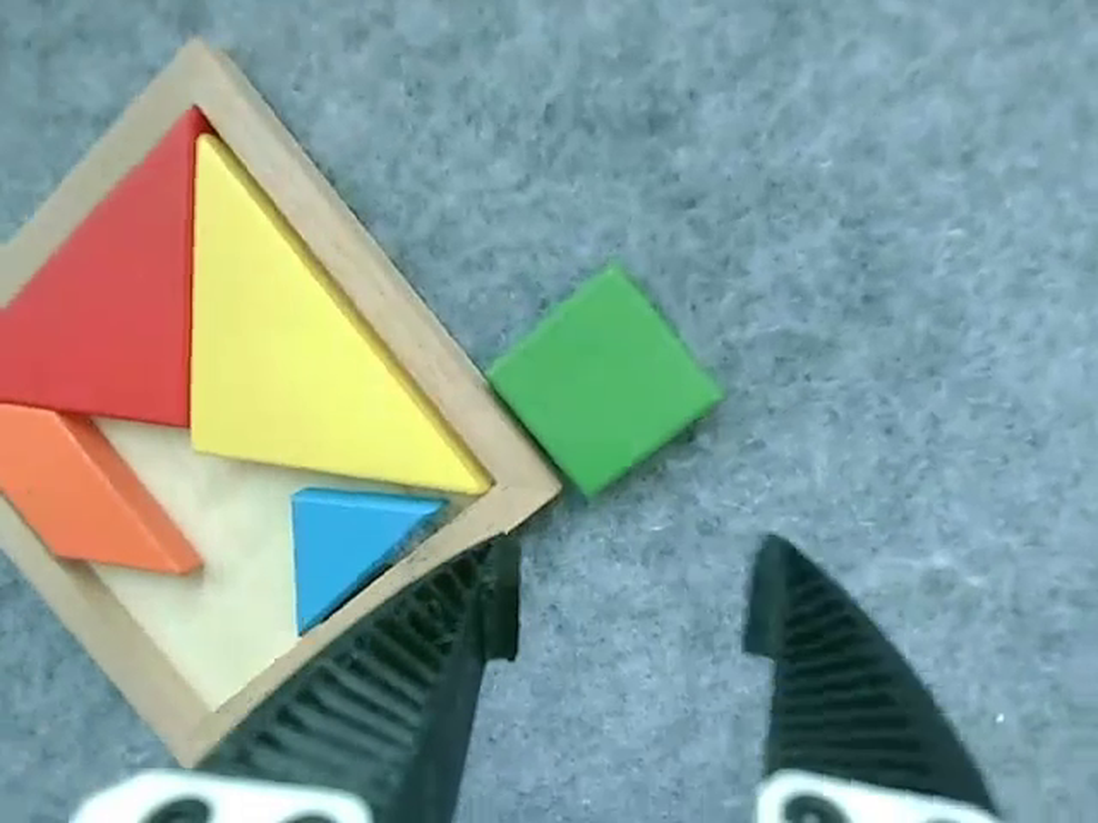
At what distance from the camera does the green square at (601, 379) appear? The green square at (601, 379) sits about 15.8 cm away.
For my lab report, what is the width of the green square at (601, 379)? Best guess: 3.6 cm.
